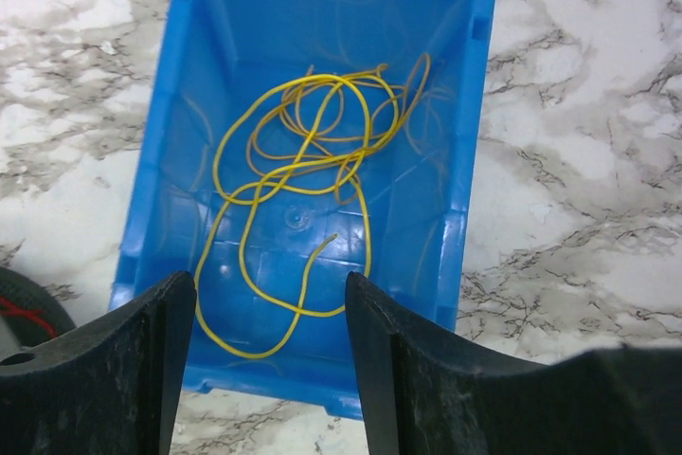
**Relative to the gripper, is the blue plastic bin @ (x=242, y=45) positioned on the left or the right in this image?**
left

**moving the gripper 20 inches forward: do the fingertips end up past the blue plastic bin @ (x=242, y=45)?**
yep

